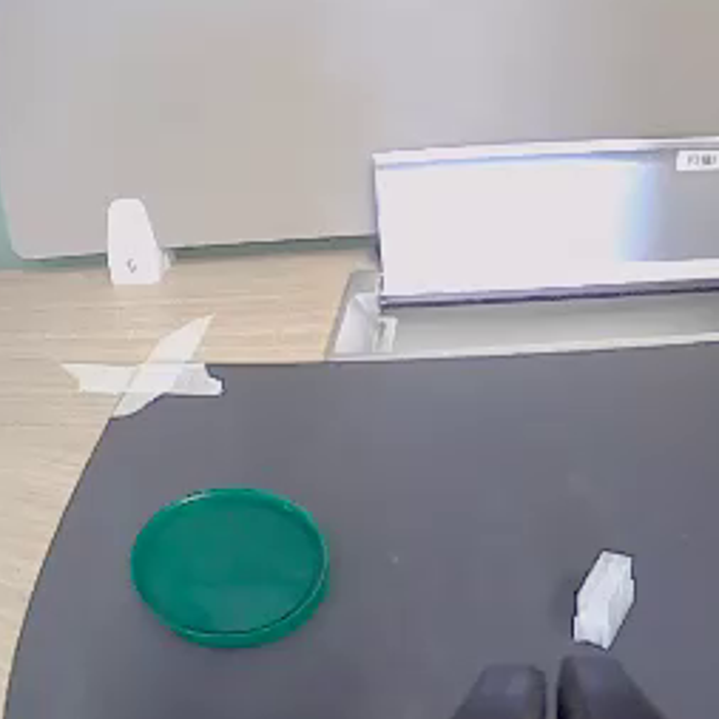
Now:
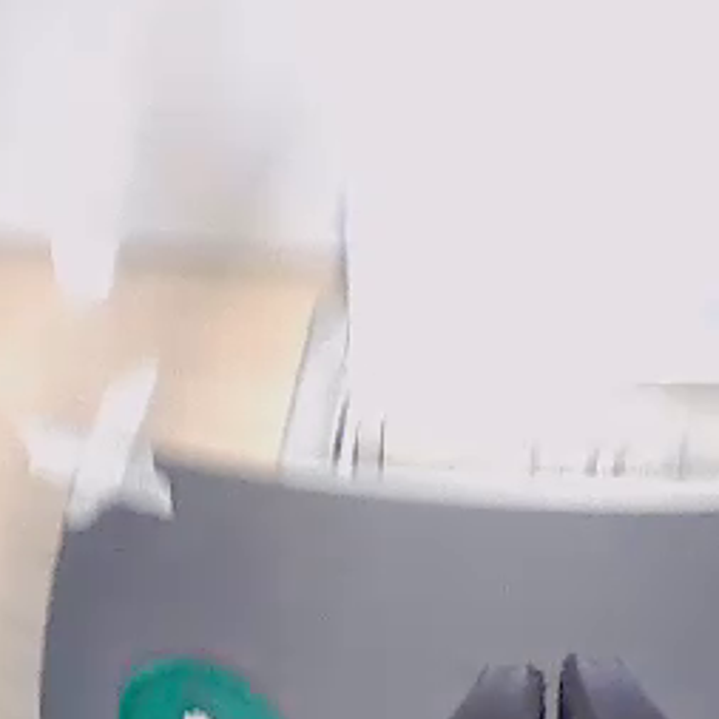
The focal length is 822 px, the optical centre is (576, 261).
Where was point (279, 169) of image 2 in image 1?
[319, 162]
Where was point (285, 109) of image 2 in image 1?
[324, 106]
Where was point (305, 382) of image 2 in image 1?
[347, 311]
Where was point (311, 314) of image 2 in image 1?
[350, 275]
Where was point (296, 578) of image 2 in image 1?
[340, 424]
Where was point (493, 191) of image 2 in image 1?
[497, 150]
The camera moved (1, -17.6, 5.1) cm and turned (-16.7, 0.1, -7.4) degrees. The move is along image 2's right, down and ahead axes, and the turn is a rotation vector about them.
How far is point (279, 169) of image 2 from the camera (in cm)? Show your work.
In image 1: (319, 162)
Lens distortion: too large to triangulate
Depth ≈ 40.4 cm
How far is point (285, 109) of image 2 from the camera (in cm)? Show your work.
In image 1: (324, 106)
Lens distortion: too large to triangulate
Depth ≈ 38.1 cm
